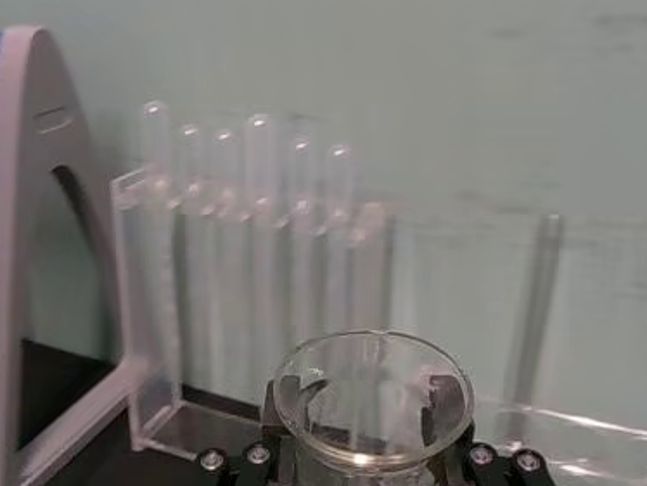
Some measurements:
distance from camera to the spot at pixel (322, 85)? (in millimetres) 398 millimetres
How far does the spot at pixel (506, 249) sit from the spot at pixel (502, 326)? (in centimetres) 5 centimetres
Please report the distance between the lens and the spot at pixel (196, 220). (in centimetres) 46 centimetres
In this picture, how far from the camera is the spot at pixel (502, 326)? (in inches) 16 inches
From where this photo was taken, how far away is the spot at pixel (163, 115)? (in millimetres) 384 millimetres
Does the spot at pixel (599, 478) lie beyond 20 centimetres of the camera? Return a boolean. True
